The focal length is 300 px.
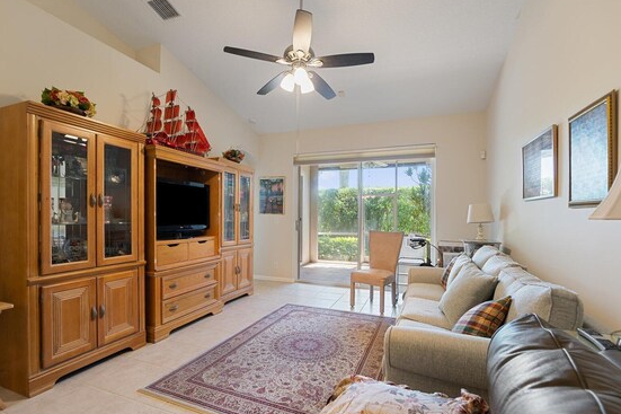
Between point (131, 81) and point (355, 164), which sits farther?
point (355, 164)

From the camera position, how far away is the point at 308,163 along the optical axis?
5.46m

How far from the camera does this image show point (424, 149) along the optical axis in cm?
480

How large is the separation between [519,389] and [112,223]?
9.77 feet

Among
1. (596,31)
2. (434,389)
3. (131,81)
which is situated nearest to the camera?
(434,389)

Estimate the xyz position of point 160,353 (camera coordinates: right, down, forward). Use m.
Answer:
(-1.33, 1.30, 2.63)

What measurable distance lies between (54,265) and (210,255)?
5.50ft

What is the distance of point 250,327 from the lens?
3204 millimetres

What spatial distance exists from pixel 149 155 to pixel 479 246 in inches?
148

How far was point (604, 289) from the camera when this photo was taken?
1.70 m

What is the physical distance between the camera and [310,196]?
279 inches

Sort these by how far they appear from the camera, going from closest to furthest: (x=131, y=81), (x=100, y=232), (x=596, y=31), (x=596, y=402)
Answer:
1. (x=596, y=402)
2. (x=596, y=31)
3. (x=100, y=232)
4. (x=131, y=81)

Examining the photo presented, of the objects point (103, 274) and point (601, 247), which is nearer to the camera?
point (601, 247)

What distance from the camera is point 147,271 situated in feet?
9.66

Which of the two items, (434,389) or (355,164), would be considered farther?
(355,164)

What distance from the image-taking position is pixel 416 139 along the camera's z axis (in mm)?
4794

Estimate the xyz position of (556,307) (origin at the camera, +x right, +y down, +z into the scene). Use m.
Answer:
(1.10, 0.45, 1.37)

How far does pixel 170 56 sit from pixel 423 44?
3.02 metres

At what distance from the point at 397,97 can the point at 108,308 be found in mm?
4213

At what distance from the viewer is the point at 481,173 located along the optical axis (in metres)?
4.51

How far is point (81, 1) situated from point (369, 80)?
326 cm

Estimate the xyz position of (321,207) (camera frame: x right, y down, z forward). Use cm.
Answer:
(25, 0, 683)

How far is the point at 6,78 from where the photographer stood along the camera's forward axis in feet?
7.56
